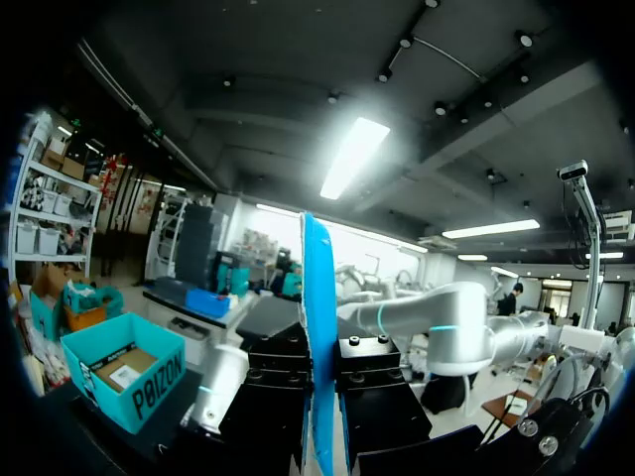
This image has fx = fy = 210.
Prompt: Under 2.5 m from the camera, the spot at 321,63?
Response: Yes

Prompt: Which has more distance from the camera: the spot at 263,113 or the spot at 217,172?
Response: The spot at 217,172

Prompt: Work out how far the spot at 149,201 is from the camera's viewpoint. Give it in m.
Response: 3.05 m

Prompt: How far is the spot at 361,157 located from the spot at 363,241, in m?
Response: 3.16 m

